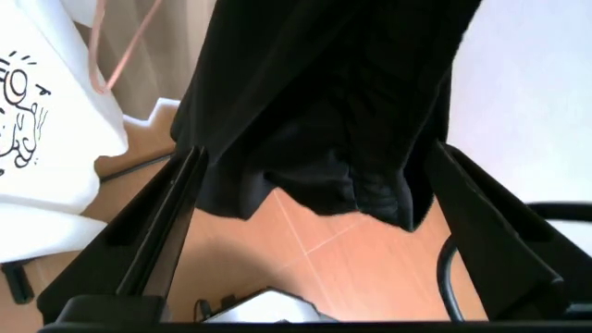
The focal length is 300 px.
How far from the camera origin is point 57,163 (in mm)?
574

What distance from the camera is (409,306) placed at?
1294 mm

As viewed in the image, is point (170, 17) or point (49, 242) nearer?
point (49, 242)

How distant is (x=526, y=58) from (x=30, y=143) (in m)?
1.373

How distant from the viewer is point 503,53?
3.540ft

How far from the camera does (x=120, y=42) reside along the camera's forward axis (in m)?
0.757

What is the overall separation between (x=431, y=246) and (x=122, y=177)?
134.6 centimetres

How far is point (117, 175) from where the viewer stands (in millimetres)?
1067

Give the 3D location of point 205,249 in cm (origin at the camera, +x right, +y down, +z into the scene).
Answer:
(-34.7, 30.9, 111.6)

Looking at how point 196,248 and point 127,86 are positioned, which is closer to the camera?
point 127,86

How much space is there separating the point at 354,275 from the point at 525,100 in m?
0.916

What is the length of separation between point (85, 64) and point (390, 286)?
130.1 centimetres

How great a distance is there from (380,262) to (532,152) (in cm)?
71.8

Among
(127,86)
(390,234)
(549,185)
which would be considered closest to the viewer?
(127,86)

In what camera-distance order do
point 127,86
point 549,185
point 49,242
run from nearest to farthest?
point 49,242, point 127,86, point 549,185

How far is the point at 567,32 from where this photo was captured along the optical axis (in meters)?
0.928

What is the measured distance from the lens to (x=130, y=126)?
1.141 metres

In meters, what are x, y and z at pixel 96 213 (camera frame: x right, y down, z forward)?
(-0.690, 0.160, 1.009)

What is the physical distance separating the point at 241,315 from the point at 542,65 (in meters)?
1.249

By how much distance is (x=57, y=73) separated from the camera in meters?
0.494

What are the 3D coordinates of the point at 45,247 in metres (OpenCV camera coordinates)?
(-0.455, 0.146, 0.529)

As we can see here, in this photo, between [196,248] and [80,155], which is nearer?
[80,155]

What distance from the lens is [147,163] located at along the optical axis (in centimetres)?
111.4
